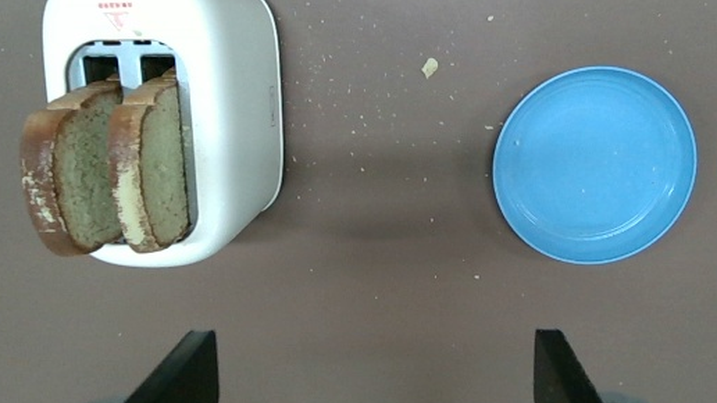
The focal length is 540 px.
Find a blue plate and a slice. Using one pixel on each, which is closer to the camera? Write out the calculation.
Blue plate: pixel (596, 152), depth ≈ 53.7 cm
Slice: pixel (66, 181), depth ≈ 32.6 cm
Comparison: 32.6 < 53.7
Answer: slice
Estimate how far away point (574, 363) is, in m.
0.126
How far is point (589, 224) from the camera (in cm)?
55.0
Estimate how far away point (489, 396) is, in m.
0.597
